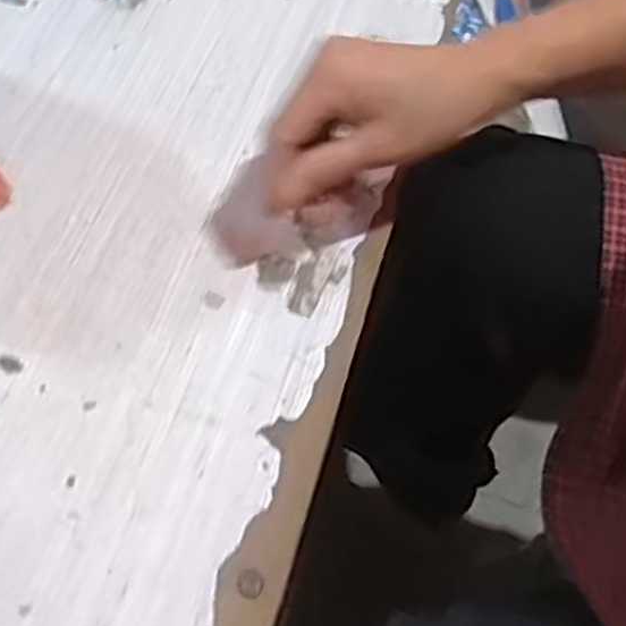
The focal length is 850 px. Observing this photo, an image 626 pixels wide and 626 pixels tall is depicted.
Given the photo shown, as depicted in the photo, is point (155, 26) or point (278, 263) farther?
point (155, 26)

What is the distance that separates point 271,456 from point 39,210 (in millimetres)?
198

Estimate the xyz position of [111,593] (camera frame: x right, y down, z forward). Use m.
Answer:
(-0.089, 0.120, 0.387)

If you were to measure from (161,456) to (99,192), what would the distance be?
168 mm

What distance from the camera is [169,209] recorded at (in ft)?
1.607

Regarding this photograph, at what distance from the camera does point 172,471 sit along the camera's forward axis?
0.416 meters

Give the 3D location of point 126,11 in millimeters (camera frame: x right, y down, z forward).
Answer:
(-130, -210, 562)

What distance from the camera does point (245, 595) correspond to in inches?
15.66

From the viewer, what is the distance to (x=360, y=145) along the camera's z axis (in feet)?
1.345

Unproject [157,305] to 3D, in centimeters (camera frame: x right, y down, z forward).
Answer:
(-8.5, -0.5, 45.8)

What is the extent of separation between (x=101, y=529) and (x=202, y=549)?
0.047 meters

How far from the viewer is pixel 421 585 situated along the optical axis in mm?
1060

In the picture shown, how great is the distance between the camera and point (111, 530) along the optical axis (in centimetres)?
40.0

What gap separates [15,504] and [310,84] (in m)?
0.240

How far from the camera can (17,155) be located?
502 millimetres

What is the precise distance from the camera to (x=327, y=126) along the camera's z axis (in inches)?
16.21

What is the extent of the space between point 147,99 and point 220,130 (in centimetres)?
5.4

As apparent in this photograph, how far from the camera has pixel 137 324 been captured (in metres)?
0.452
